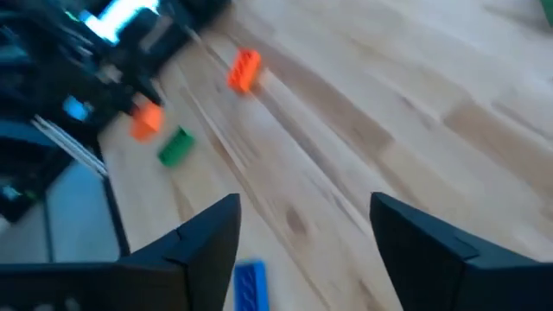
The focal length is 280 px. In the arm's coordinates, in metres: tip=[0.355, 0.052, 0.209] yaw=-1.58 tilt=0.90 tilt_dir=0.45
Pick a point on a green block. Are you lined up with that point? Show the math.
Green block: at (174, 152)
Spot straight below the gripper: (395, 251)
Gap right in the image ≈ -0.305 m
Gap up in the image ≈ 0.159 m
Image right, in the arm's axes = (cos(yaw), sin(yaw)) = (cos(-1.58), sin(-1.58)) = (-0.009, -1.000)
Image up, in the arm's axes = (-sin(yaw), cos(yaw)) = (1.000, -0.009)
Move = gap right × image right + gap up × image up = -0.305 × (-0.009, -1.000) + 0.159 × (1.000, -0.009) = (0.162, 0.304) m
New position = tip + move = (0.355, 0.052) + (0.162, 0.304) = (0.517, 0.356) m
Length of the move = √(0.162² + 0.304²) = 0.344 m
Lined up (within 0.02 m)? 0.344 ≥ 0.02, so no
